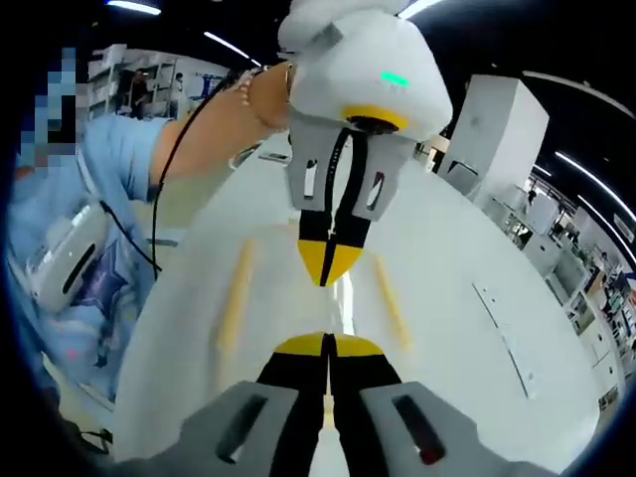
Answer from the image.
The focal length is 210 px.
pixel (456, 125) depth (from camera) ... 263.1 cm.
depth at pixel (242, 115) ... 17.9 cm.
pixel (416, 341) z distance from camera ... 23.5 cm.
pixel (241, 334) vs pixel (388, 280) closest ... Pixel (241, 334).
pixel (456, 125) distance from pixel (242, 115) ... 376.9 cm.
